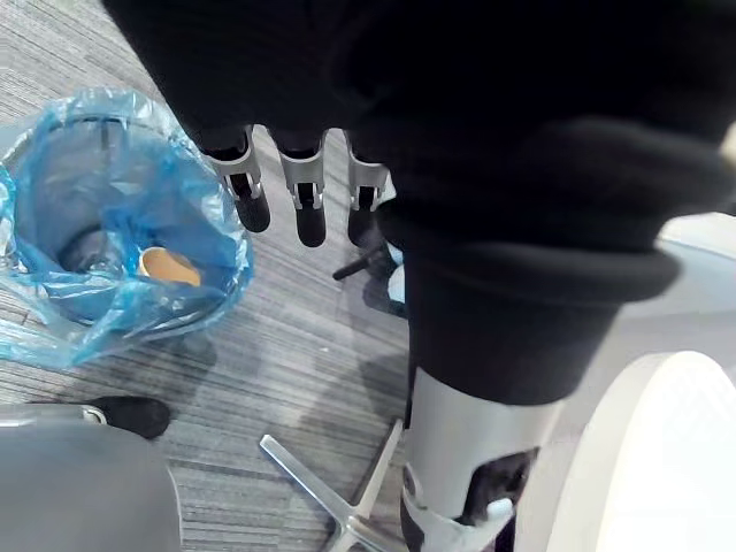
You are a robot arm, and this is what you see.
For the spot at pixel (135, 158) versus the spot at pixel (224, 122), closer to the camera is the spot at pixel (224, 122).
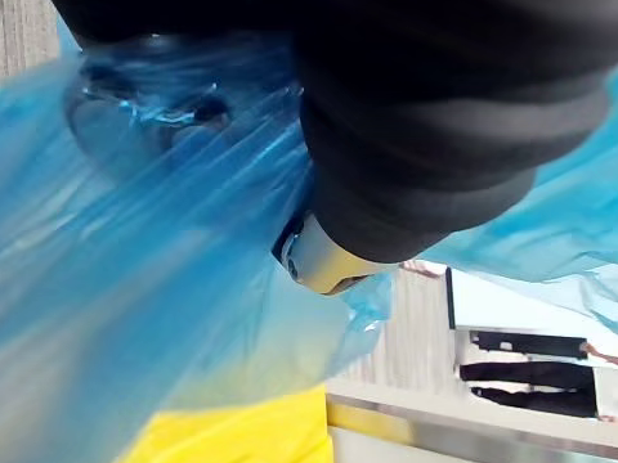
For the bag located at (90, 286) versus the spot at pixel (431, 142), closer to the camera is the spot at pixel (431, 142).
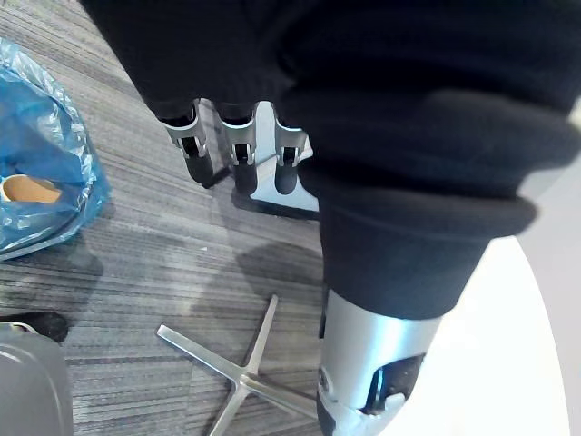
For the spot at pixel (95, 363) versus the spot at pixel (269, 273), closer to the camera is the spot at pixel (95, 363).
